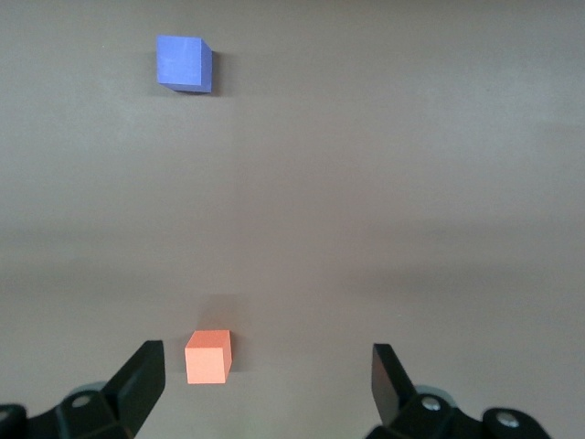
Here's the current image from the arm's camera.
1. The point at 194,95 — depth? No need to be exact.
0.53 m
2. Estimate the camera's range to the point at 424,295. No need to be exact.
0.59 m
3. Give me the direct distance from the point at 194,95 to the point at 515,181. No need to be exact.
0.52 m
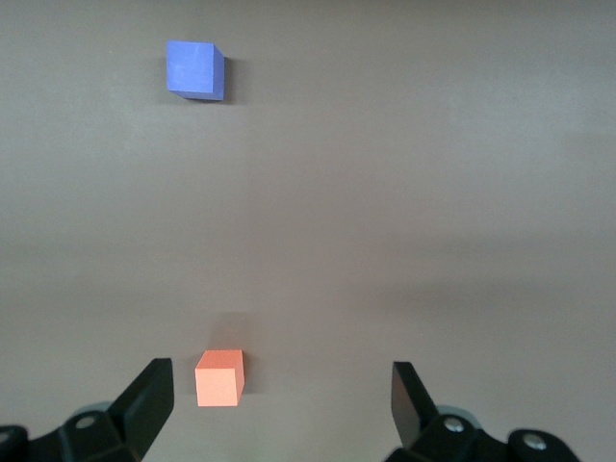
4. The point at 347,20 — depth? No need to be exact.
0.51 m
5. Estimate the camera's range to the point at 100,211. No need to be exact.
0.56 m
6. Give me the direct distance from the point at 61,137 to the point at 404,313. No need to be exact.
0.58 m
